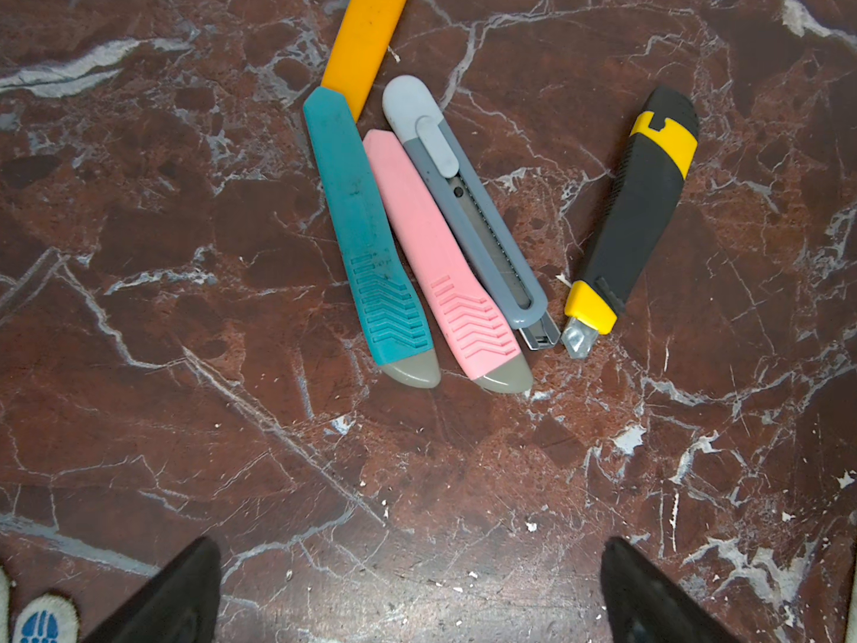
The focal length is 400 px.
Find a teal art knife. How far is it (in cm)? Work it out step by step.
Position in the image: (391, 313)
Endpoints: (340, 249), (390, 232)
Size in pixels = √((390 − 340)² + (249 − 232)²) = 53 px
Physical size ≈ 2.8 cm
Depth = focal length × physical size / size in pixels = 400 × 2.8 / 53 = 21.1 cm
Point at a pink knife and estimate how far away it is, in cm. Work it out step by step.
Position in the image: (470, 318)
Endpoints: (366, 133), (510, 392)
Size in pixels = √((510 − 366)² + (392 − 133)²) = 296 px
Physical size ≈ 15.7 cm
Depth = focal length × physical size / size in pixels = 400 × 15.7 / 296 = 21.2 cm
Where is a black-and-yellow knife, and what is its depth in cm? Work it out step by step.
Position in the image: (663, 136)
Endpoints: (582, 358), (681, 94)
Size in pixels = √((681 − 582)² + (358 − 94)²) = 282 px
Physical size ≈ 15.9 cm
Depth = focal length × physical size / size in pixels = 400 × 15.9 / 282 = 22.6 cm
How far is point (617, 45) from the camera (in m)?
0.252
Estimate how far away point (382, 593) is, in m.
0.219
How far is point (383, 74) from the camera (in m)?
0.232
